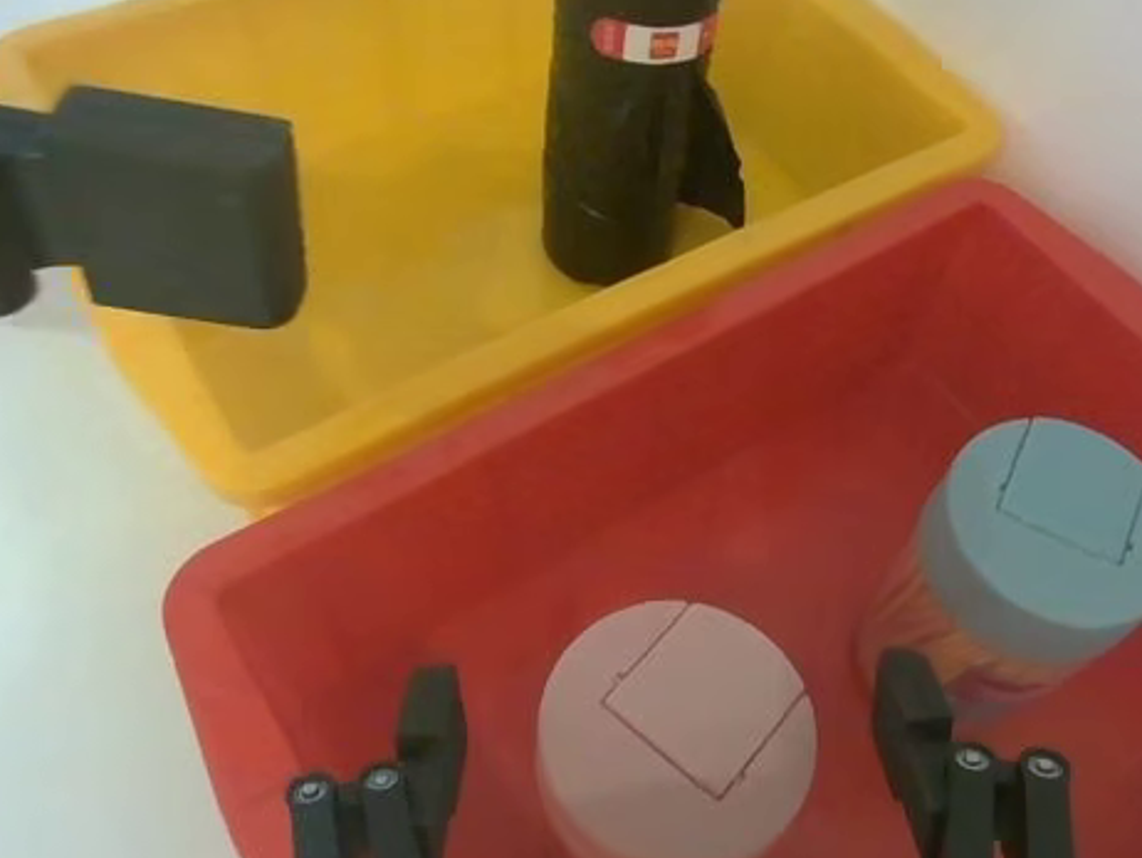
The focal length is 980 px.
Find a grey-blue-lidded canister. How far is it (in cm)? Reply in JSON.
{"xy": [1046, 555], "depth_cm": 19.1}
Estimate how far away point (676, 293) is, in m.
0.237
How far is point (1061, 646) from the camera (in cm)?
19.3
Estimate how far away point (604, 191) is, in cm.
29.1
